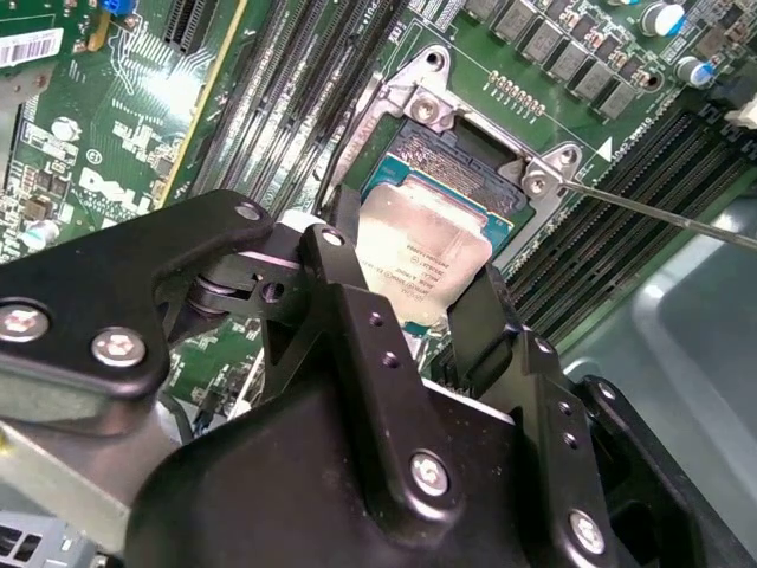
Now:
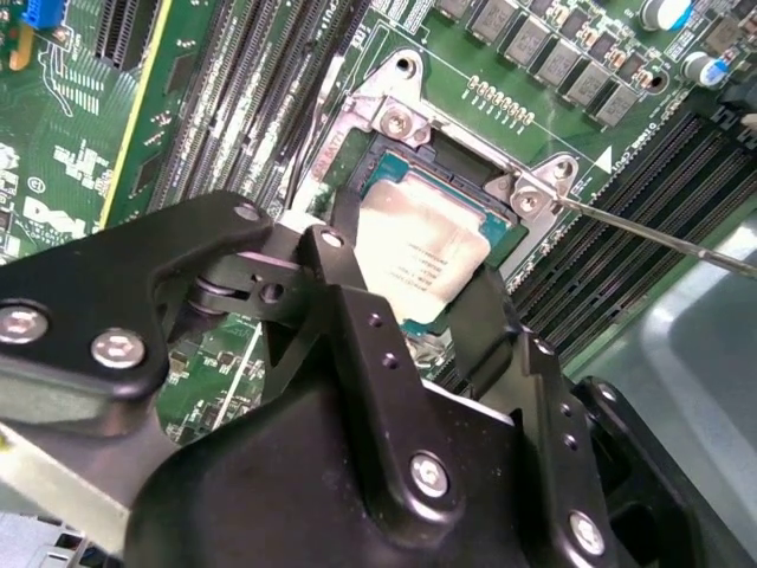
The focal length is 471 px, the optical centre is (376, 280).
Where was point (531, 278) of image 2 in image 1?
[536, 255]
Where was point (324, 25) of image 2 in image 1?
[366, 21]
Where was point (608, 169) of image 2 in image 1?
[608, 158]
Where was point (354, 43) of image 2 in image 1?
[391, 37]
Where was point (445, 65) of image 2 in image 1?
[469, 60]
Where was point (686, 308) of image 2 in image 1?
[675, 286]
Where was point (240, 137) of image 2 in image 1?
[285, 118]
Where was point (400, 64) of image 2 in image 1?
[430, 58]
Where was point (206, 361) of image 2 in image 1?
[235, 327]
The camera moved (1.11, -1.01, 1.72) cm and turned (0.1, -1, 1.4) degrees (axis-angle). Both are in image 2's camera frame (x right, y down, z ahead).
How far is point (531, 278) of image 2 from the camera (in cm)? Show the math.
Same point in image 1: (536, 255)
Lens distortion: small
Without the rotation = (536, 255) rotated by (-0.1, 1, -1.4) degrees = (545, 252)
Parallax in y = 252 − 278 = -26 px
Pixels from centre = 252 − 280 = -28 px
Depth = (focal length × move down − pixels from centre × move ahead) / parallax = (471 × (-1.01) − (-28) × 1.72) / (-26) = (-475.71 − (-48.16)) / (-26) = -427.55 / (-26) = 16.4 cm
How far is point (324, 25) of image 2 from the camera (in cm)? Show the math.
Same point in image 1: (366, 21)
Lens distortion: small
Without the rotation = (366, 21) rotated by (-0.1, 1, -1.4) degrees = (368, 22)
Parallax in x = 368 − 324 = 44 px
Pixels from centre = 368 − 376 = -8 px
Depth = (focal length × move right − pixels from centre × move ahead) / parallax = (471 × 1.11 − (-8) × 1.72) / 44 = (522.81 − (-13.76)) / 44 = 536.57 / 44 = 12.2 cm
